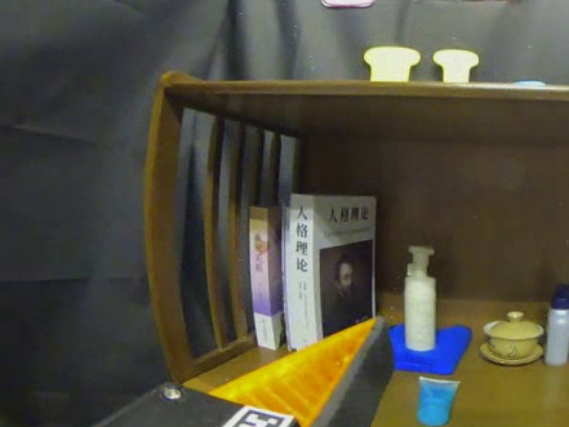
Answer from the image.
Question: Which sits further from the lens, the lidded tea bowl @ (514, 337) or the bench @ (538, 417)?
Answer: lidded tea bowl

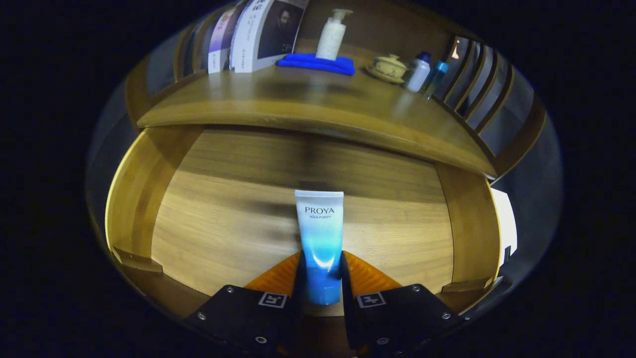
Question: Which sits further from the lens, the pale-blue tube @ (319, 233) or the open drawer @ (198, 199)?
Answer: open drawer

